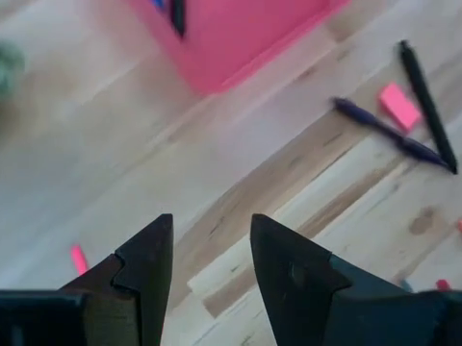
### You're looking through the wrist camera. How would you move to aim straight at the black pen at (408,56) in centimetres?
Correction is 20.6 cm to the right and 6.3 cm up.

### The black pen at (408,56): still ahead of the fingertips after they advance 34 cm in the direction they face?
no

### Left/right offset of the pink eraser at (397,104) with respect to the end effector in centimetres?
Roughly 19.3 cm to the right.

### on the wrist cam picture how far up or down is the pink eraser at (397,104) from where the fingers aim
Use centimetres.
1.8 cm up relative to the gripper axis.

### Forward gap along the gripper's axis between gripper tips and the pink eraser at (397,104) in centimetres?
The pink eraser at (397,104) is 21.3 cm ahead.

